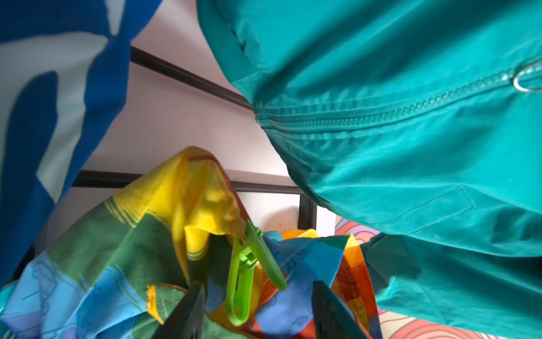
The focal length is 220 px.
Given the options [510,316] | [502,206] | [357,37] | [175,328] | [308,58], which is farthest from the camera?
[510,316]

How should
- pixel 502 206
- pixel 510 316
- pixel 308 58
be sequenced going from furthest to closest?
pixel 510 316
pixel 502 206
pixel 308 58

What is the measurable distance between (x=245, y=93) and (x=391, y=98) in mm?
125

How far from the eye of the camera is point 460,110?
0.469ft

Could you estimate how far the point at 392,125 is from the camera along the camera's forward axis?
0.15m

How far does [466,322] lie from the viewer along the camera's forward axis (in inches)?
9.19

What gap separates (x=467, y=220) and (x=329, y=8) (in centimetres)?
20.1

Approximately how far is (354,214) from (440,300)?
0.432 ft

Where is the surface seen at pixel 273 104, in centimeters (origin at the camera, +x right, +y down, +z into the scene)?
(0.1, -5.3, 19.2)

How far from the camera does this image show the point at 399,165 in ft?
0.56

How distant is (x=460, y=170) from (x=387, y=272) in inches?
6.64

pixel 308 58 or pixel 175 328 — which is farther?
pixel 308 58

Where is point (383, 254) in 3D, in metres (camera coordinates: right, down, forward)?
(0.146, 0.104, 0.291)

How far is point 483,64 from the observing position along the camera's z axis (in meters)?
0.12

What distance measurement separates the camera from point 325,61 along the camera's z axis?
0.15 m

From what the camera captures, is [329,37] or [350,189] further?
[350,189]

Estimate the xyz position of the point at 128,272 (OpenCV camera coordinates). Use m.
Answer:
(-0.116, 0.078, 0.167)

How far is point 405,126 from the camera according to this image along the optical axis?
15.2 centimetres

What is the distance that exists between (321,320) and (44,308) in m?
0.20

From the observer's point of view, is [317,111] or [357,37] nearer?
[357,37]

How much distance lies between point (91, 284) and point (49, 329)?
40 millimetres

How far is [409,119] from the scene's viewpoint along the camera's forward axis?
0.15 meters

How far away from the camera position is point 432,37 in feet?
0.38
